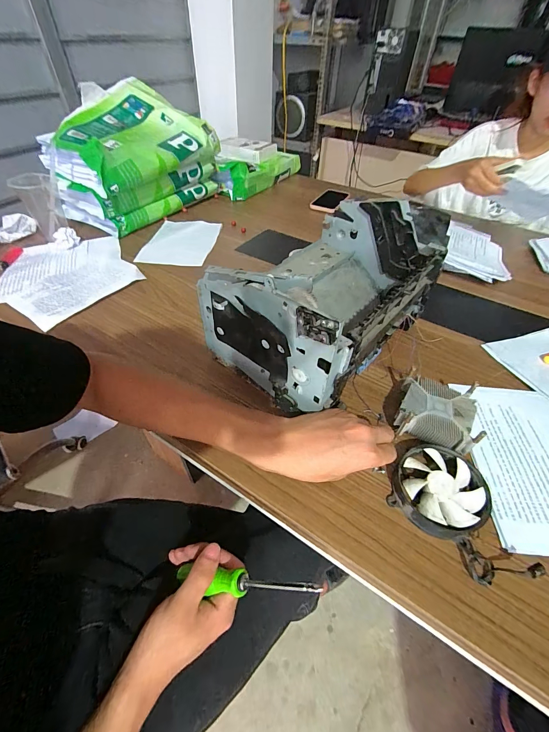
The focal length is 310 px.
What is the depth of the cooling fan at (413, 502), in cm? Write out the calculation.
Endpoints: (397, 459), (483, 526)
Real span ≈ 12.0 cm
Apparent span = √((483 - 397)² + (526 - 459)²) = 109 px
Depth = focal length × real span / apparent span = 310 × 12.0 / 109 = 34.1 cm
